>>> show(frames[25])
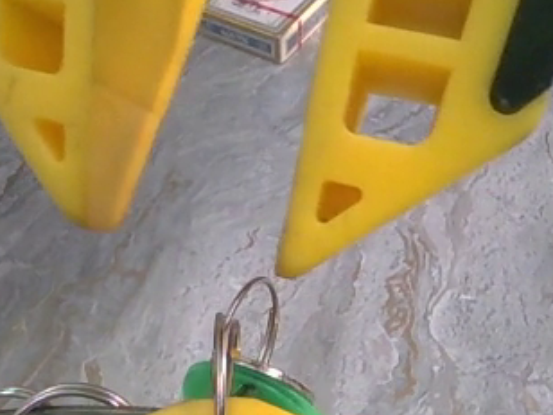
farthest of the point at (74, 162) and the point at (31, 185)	point at (31, 185)
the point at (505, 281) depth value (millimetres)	292
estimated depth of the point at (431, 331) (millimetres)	278
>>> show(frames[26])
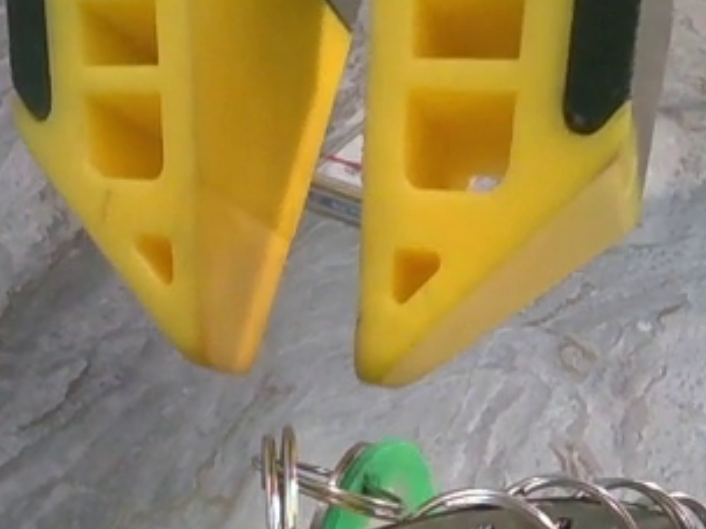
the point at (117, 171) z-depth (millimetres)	107
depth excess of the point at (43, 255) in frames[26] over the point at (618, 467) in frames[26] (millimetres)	119
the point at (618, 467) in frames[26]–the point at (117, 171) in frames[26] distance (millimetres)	245
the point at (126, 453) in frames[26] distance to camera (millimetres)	330
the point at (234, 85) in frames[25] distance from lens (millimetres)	373
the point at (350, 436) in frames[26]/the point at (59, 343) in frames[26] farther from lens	point at (59, 343) in frames[26]
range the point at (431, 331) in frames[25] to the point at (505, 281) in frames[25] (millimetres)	39
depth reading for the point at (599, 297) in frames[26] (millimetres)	371
